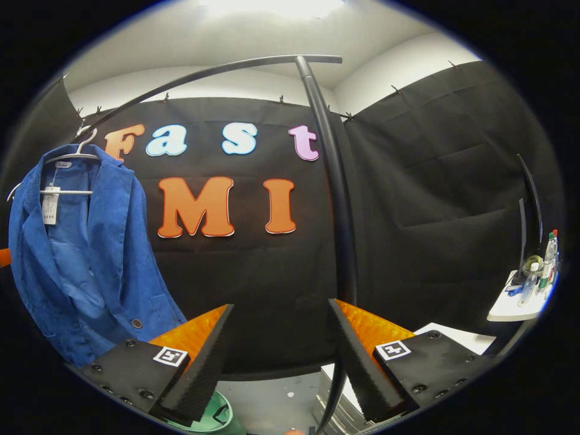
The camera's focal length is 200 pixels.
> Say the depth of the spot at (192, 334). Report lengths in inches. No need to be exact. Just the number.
3
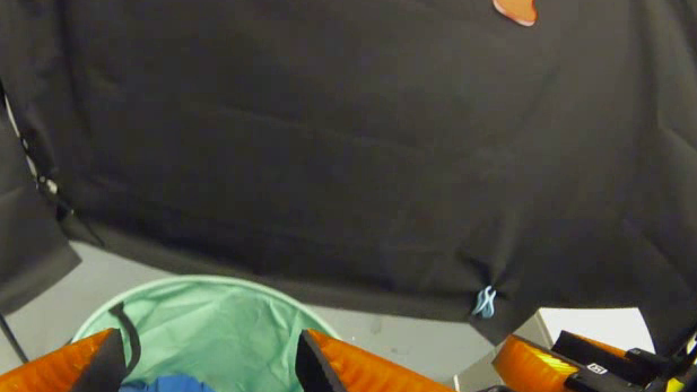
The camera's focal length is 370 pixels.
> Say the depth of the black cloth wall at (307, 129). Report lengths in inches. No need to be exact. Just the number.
32
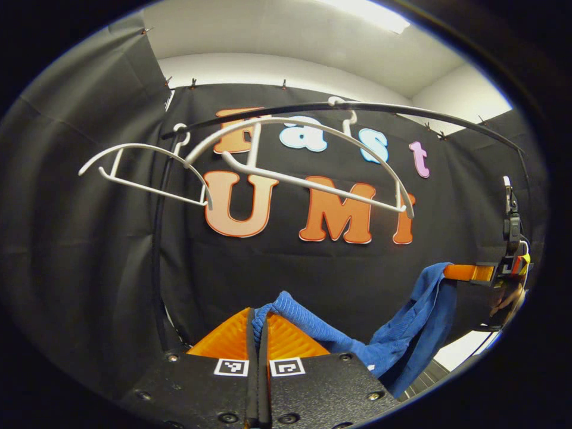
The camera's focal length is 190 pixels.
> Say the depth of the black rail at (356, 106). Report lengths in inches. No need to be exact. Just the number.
10
